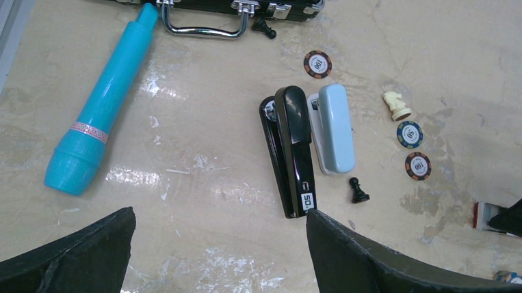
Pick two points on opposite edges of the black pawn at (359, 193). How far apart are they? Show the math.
Physical size: about 2.9 cm
Edges: (358, 179), (361, 202)
Apparent size = sqrt((361 - 358)^2 + (202 - 179)^2) = 23 px
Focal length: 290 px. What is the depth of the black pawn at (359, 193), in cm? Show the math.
Depth = focal length * physical size / apparent size = 290 * 2.9 / 23 = 36.6 cm
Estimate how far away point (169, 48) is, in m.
0.36
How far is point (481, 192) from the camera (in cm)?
41.7
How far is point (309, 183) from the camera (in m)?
0.32
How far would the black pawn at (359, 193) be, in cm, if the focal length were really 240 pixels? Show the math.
Depth = focal length * physical size / apparent size = 240 * 2.9 / 23 = 30.3 cm
